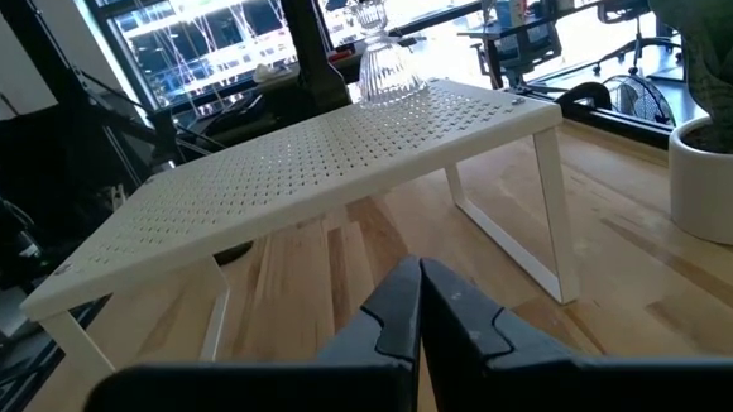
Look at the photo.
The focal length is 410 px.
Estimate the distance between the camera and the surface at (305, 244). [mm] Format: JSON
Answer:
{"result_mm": 528}
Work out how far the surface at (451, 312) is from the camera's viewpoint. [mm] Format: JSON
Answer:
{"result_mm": 73}
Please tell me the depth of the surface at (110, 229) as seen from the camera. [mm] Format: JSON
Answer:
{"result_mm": 286}
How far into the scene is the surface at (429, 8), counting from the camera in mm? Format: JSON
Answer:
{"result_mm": 3243}
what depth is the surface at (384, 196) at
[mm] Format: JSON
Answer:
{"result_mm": 577}
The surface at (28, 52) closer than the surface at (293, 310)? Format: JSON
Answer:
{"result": false}
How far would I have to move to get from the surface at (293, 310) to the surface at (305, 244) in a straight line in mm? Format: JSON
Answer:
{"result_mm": 129}
